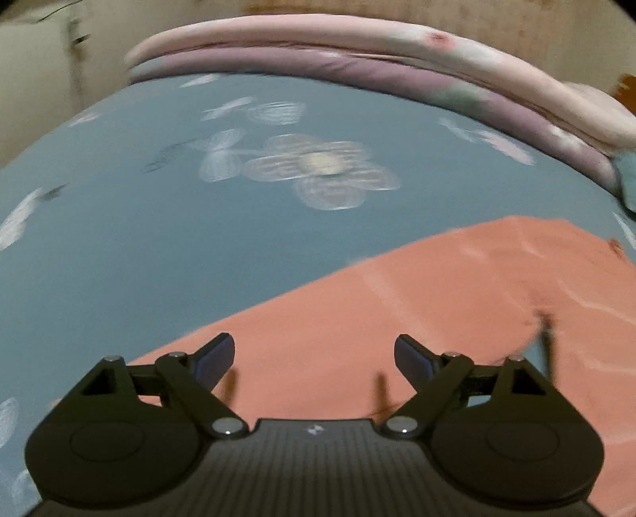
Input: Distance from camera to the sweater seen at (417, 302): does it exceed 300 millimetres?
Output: No
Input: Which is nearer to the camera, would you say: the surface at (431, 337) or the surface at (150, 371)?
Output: The surface at (150, 371) is nearer the lens.
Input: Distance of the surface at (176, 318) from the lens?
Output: About 171 millimetres from the camera.
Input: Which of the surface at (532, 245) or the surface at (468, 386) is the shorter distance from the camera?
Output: The surface at (468, 386), I think.
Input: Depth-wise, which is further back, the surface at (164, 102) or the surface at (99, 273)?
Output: It's the surface at (164, 102).
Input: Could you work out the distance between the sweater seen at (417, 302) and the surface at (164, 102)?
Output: It's about 497 millimetres.
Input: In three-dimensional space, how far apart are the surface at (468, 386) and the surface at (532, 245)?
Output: Looks like 205 millimetres.
